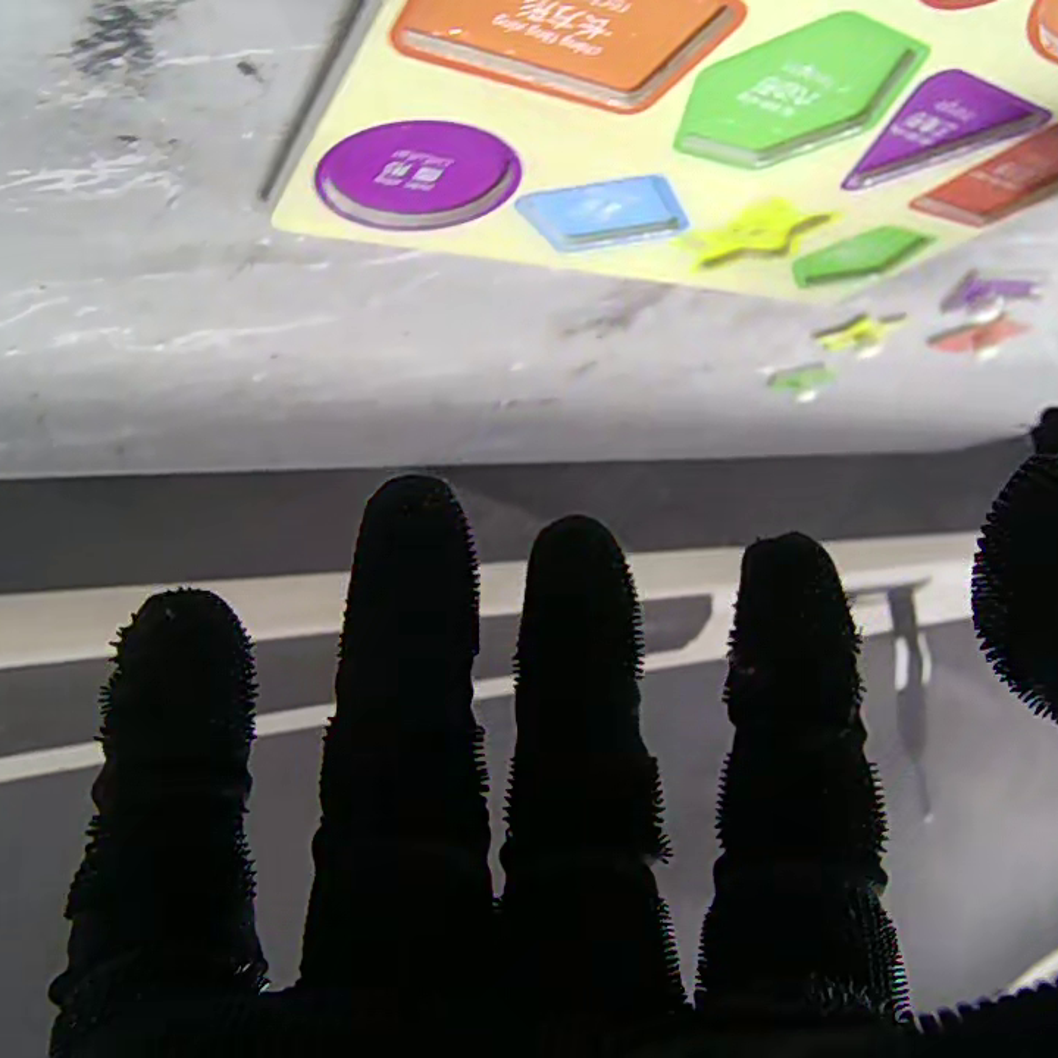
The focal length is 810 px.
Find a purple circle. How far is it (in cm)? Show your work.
Location: (413, 174)
Edge pixels: (316, 175), (520, 175)
Apparent size = 520 - 316 = 204 px
Physical size ~ 5.0 cm
Distance = focal length * physical size / apparent size = 810 * 5.0 / 204 = 19.9 cm
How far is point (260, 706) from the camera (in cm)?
51.3
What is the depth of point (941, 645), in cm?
91.6
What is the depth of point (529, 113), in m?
0.180
